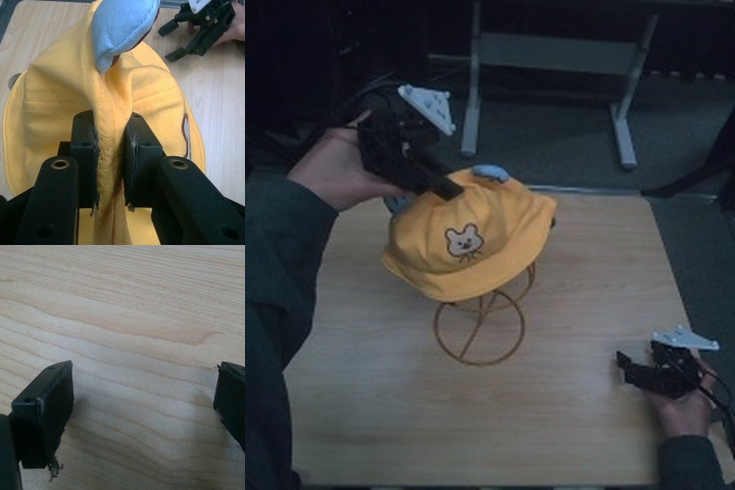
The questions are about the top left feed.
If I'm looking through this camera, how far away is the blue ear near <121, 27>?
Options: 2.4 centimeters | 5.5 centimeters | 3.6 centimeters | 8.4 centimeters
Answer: 8.4 centimeters
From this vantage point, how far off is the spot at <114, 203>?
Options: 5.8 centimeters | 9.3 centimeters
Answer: 9.3 centimeters
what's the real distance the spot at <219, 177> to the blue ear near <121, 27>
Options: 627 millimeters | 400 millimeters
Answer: 400 millimeters
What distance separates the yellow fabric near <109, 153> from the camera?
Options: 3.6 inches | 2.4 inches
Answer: 3.6 inches
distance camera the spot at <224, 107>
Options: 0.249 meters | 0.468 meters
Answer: 0.468 meters
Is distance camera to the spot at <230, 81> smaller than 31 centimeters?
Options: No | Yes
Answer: No
